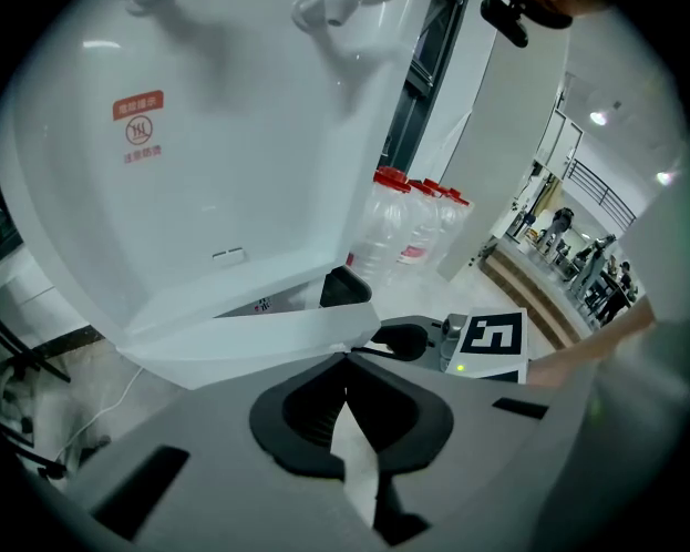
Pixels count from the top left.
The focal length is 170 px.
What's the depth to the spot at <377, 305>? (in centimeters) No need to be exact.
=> 73
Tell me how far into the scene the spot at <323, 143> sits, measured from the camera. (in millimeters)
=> 127
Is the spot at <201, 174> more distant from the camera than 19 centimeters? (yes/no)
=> no
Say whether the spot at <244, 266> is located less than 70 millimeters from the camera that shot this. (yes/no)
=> no
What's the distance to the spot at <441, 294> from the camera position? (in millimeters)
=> 903
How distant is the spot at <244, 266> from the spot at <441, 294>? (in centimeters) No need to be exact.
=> 101
